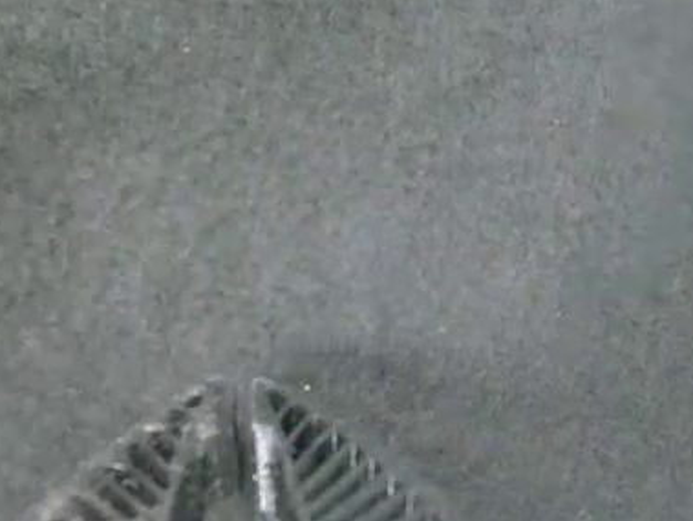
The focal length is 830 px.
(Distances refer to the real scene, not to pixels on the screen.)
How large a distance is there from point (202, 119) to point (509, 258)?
5.8 centimetres

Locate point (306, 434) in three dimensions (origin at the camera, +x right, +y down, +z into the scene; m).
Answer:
(-0.006, 0.025, 0.116)

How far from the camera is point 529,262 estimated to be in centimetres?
14.7

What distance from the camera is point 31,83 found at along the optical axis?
135mm

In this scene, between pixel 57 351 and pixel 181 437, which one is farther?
pixel 57 351

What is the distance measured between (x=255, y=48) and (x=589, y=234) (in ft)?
0.218

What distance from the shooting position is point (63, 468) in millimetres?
132

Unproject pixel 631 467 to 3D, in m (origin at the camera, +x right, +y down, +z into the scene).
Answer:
(0.050, 0.036, 0.148)

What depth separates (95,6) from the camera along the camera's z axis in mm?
137

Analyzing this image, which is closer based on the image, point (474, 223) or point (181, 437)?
point (181, 437)

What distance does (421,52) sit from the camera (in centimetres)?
14.6

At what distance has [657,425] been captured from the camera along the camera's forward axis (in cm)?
15.0

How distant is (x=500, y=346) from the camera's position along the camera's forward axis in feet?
0.477

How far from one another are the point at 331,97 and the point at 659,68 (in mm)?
59

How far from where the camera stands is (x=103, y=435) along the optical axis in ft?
0.439

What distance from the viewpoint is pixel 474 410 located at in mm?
144

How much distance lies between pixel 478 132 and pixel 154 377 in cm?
7.0

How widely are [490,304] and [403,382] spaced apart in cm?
2.1

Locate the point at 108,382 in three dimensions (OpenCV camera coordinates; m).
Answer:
(-0.039, 0.020, 0.135)

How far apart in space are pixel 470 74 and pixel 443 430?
0.203ft
